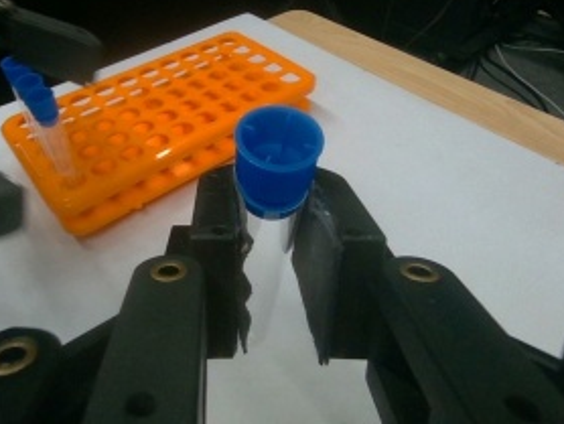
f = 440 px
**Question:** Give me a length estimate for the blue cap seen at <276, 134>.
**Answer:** Around 0.8 inches long.

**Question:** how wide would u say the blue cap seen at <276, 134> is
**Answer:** That'd be about 0.5 inches.

